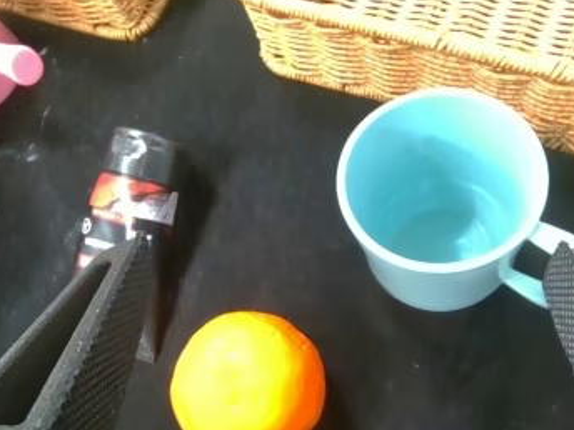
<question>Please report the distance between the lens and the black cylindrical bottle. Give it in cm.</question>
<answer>30.8 centimetres</answer>
